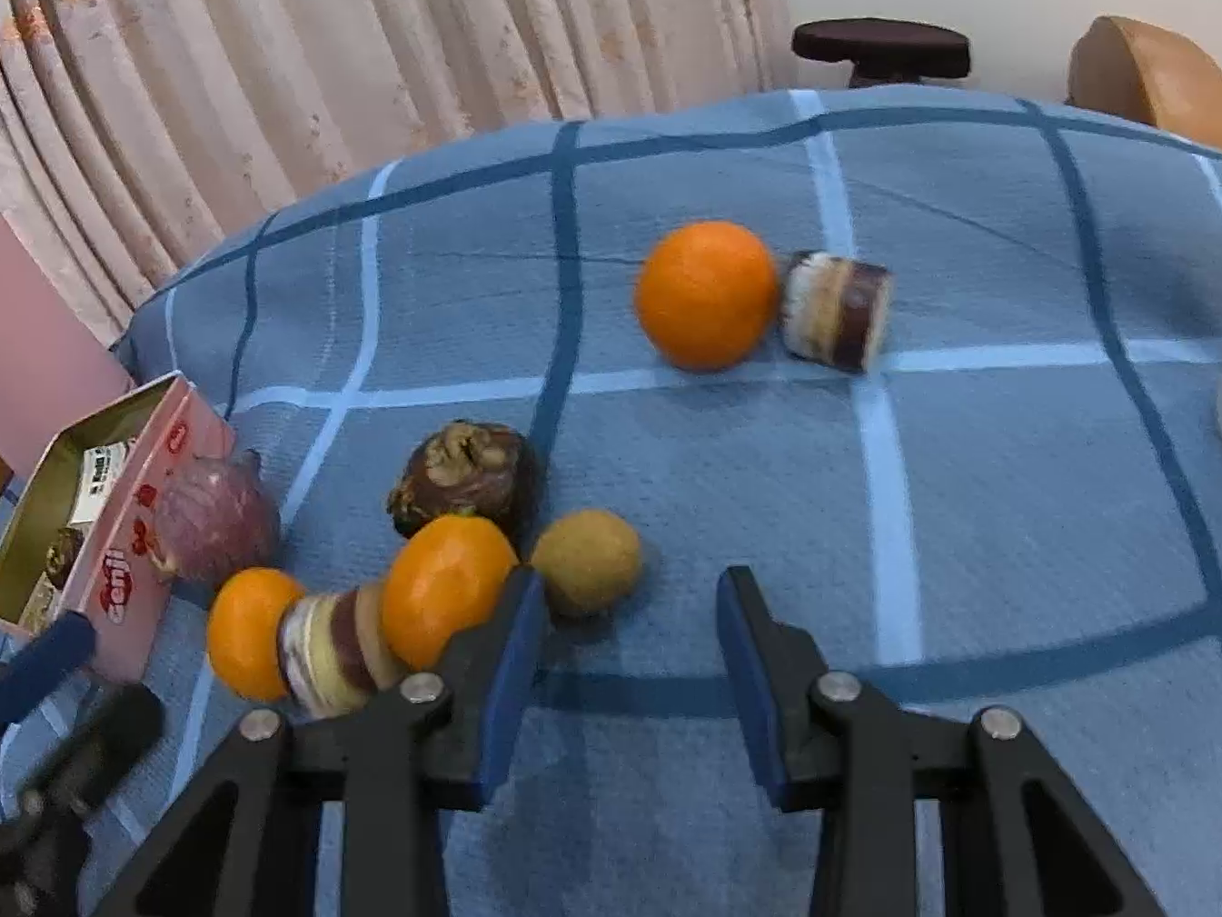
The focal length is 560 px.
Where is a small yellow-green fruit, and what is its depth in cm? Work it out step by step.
Pixel: (586, 557)
Edge pixels: (569, 515), (611, 607)
Apparent span = sqrt((611 - 569)^2 + (607 - 515)^2) = 101 px
Actual span ≈ 2.4 cm
Depth = focal length * actual span / apparent span = 560 * 2.4 / 101 = 13.3 cm
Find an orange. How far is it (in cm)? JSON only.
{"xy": [708, 286], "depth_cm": 15.9}
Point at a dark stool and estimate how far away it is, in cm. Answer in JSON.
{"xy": [884, 53], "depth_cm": 126.6}
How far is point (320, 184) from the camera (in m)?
0.918
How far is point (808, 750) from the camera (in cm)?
6.4
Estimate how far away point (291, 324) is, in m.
0.264
